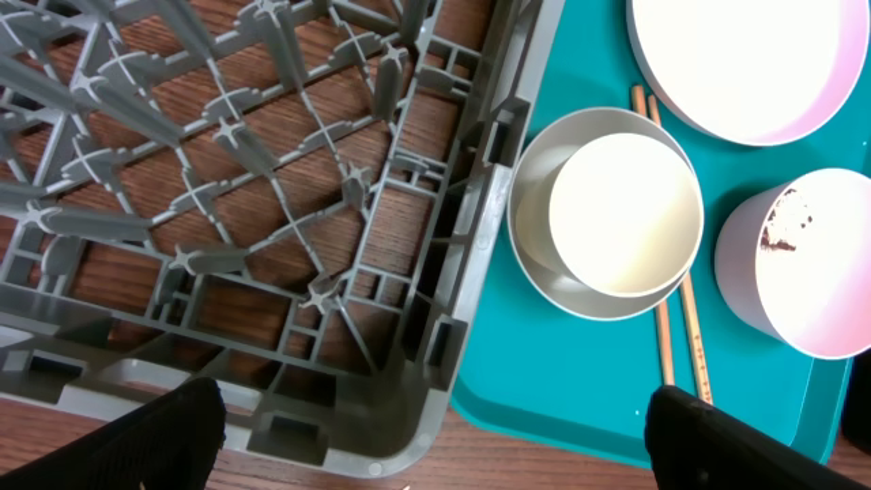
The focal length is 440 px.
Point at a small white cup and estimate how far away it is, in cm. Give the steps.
Location: (609, 225)
Edge pixels: (544, 177), (697, 248)
Span in pixels = sqrt((697 - 544)**2 + (248 - 177)**2) = 169 px
True span ~ 8.0 cm
Distance = focal length * true span / span in pixels = 440 * 8.0 / 169 = 20.8 cm
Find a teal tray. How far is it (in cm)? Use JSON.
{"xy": [558, 380], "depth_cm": 29.1}
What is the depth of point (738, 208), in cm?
30.4
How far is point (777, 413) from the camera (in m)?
0.322
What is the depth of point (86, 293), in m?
0.243
